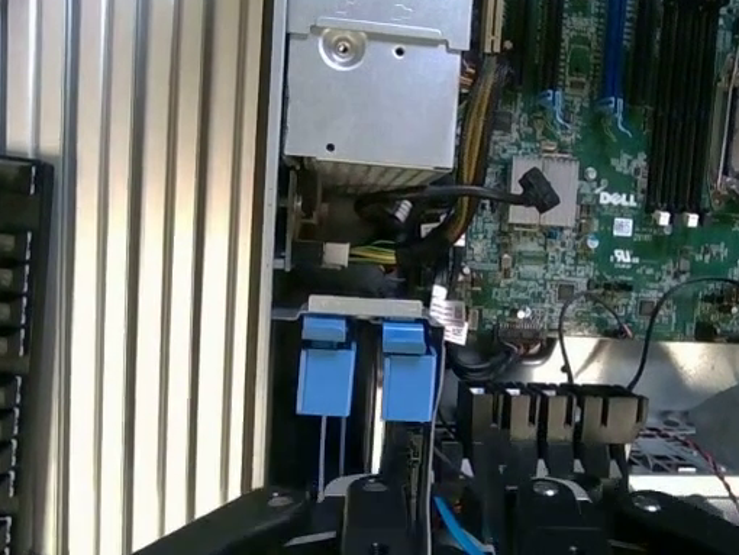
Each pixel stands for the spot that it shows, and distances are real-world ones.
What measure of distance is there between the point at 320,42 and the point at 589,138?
22.8 centimetres

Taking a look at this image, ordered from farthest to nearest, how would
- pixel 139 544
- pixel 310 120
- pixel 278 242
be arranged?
pixel 139 544
pixel 278 242
pixel 310 120

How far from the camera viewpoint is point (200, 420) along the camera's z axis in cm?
38.4

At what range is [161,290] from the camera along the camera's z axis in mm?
376

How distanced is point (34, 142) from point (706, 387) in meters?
0.481

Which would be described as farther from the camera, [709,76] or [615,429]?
[709,76]

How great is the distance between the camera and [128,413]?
381 millimetres

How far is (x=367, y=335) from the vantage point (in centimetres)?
23.7

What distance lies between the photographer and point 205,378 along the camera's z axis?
0.381m

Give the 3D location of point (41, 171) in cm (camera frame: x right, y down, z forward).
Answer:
(-19.3, -6.2, 34.7)

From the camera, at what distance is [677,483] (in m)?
0.301

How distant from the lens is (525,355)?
1.256 ft

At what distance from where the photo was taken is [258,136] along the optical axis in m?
0.372

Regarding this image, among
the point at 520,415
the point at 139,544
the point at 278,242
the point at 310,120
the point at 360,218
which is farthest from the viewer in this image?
the point at 139,544

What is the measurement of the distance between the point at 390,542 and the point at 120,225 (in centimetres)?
33.3

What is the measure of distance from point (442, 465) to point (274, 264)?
14.2 cm

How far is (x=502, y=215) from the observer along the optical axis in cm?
36.6

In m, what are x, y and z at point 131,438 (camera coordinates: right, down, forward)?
(-0.157, 0.106, 0.382)

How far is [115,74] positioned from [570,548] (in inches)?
14.76

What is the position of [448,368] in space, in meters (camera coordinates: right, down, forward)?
(0.052, 0.060, 0.369)

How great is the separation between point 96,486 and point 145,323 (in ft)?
0.375

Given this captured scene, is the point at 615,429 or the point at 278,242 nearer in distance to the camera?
the point at 278,242

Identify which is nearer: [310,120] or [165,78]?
[310,120]
